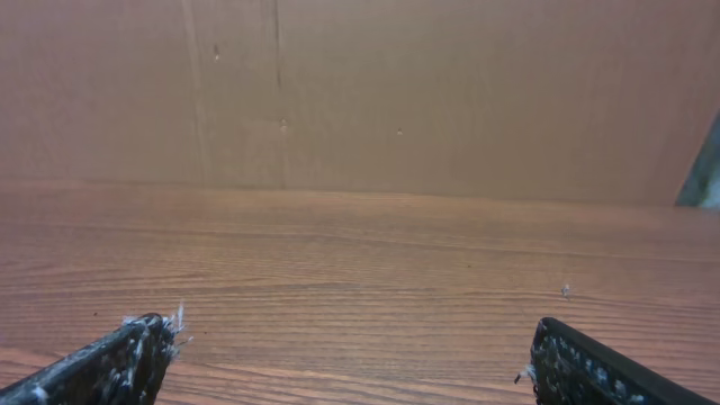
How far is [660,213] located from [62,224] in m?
0.918

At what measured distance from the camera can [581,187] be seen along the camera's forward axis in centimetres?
60.6

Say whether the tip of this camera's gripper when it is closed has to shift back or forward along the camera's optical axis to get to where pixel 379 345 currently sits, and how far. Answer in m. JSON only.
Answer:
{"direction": "forward", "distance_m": 0.235}

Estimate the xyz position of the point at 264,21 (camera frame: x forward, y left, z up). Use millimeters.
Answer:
(545, 138, 269)

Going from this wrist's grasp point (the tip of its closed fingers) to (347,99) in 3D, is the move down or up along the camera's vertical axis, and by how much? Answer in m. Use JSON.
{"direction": "up", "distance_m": 0.196}

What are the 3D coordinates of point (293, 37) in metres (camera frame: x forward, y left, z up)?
(0.550, 0.096, 0.247)

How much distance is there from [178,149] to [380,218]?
0.377m

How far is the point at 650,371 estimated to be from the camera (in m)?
0.066

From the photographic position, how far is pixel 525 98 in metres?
0.558

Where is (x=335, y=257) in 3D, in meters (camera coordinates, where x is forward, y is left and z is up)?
(0.459, 0.026, -0.070)

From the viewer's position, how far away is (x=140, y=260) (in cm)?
44.5

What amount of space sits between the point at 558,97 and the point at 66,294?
0.689 meters

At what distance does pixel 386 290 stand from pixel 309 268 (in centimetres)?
9.7

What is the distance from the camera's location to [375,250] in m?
0.474

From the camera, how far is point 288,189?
64.6cm

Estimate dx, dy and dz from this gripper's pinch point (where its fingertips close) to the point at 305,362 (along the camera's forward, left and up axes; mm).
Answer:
(217, 44, -104)

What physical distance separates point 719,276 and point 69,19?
0.966 meters

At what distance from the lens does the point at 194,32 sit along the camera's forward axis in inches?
21.94

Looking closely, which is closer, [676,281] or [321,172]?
[676,281]

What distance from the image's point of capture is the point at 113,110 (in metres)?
0.617

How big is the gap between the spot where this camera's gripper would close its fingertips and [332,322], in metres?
0.276

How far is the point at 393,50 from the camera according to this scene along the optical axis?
54.6cm

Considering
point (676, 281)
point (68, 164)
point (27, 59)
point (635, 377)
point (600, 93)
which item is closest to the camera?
point (635, 377)

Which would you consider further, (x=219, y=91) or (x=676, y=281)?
(x=219, y=91)

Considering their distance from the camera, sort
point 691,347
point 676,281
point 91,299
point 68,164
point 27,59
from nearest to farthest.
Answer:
point 691,347
point 91,299
point 676,281
point 27,59
point 68,164

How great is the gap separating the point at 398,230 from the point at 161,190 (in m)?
0.419
